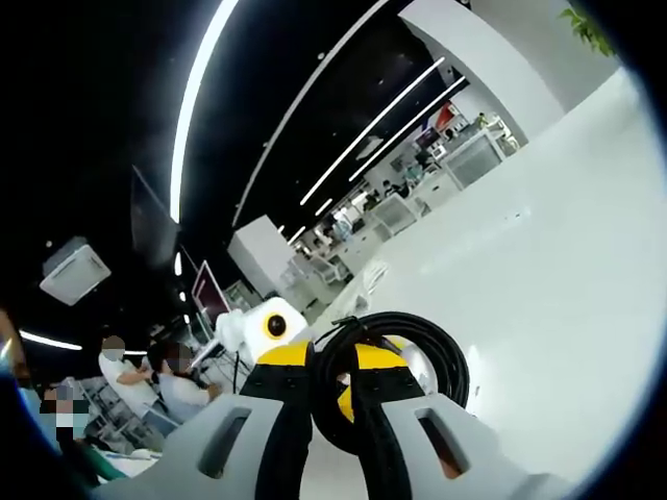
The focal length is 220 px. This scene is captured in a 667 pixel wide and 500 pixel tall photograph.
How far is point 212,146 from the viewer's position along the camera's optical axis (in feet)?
7.984

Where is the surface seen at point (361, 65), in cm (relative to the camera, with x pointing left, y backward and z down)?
(-43.6, -247.7, -279.4)

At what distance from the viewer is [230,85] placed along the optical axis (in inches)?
69.92

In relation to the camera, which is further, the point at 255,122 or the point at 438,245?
the point at 255,122

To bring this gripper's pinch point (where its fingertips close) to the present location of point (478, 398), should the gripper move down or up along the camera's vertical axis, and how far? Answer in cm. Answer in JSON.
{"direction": "down", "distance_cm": 8.2}

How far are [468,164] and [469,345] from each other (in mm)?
1556

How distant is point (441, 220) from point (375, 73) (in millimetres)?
3464

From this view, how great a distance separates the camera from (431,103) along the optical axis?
4.017m

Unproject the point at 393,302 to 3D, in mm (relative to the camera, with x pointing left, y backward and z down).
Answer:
(-138, -477, 122)

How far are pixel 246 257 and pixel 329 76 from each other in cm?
414.0

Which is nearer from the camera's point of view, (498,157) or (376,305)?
(376,305)

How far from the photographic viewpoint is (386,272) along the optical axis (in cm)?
70.3

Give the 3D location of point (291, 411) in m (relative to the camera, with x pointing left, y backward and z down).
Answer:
(0.013, -0.057, 0.053)

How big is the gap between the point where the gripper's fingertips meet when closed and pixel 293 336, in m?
0.162

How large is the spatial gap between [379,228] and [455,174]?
57.15 inches

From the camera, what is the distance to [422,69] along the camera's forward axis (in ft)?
9.705

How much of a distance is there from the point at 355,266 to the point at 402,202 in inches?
48.96

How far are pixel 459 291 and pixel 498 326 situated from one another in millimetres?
139

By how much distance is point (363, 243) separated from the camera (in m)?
3.040

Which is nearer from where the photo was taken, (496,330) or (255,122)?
(496,330)

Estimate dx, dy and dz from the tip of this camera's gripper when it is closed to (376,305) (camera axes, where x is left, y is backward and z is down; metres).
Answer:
(-0.098, -0.399, 0.086)

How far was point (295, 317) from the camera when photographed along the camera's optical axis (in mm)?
276

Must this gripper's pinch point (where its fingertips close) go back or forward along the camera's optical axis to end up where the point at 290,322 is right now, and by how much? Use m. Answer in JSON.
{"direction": "forward", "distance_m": 0.141}

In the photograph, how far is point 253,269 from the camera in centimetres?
490.6

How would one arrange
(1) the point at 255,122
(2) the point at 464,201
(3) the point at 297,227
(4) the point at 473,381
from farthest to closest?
1. (3) the point at 297,227
2. (1) the point at 255,122
3. (2) the point at 464,201
4. (4) the point at 473,381

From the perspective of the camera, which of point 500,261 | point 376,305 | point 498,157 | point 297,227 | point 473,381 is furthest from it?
point 297,227

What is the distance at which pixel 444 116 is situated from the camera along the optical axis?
4.011m
